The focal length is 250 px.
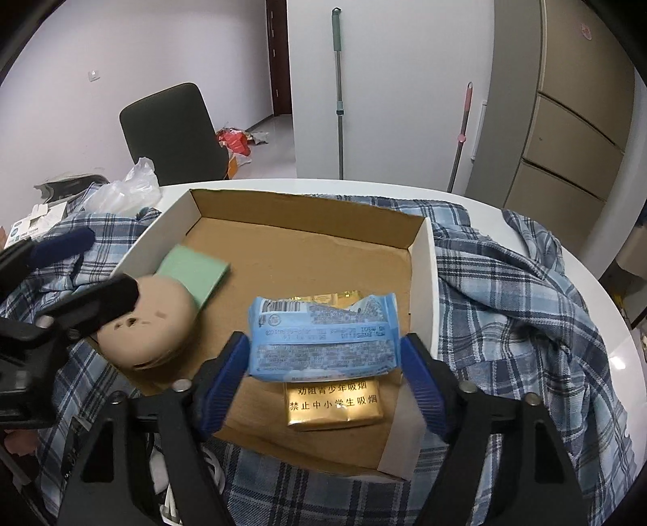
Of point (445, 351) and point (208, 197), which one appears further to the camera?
point (208, 197)

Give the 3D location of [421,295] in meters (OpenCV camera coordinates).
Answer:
(0.068, 0.017, 0.158)

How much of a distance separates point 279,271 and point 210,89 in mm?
2761

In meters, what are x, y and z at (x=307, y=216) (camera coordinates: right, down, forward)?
(-0.013, -0.049, 0.220)

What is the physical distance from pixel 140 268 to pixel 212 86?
9.036 feet

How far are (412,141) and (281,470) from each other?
1.281 meters

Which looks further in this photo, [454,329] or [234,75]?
[234,75]

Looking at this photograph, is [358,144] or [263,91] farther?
[263,91]

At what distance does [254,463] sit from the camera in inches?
4.34

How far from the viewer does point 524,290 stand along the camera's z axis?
14.7 centimetres

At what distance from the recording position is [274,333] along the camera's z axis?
4.57 inches

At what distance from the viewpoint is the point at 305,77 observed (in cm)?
92.0

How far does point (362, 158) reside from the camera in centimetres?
117.4

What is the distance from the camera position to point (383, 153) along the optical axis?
112.7cm

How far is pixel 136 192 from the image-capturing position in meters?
0.276

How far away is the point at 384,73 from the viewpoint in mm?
833

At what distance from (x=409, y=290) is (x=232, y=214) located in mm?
186

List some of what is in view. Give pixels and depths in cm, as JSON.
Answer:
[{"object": "cardboard box", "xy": [421, 251], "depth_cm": 18.1}, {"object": "plaid cloth", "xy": [506, 291], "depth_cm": 15.8}, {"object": "gold packet", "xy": [334, 409], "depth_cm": 11.6}, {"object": "blue tissue pack", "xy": [324, 336], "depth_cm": 11.6}]
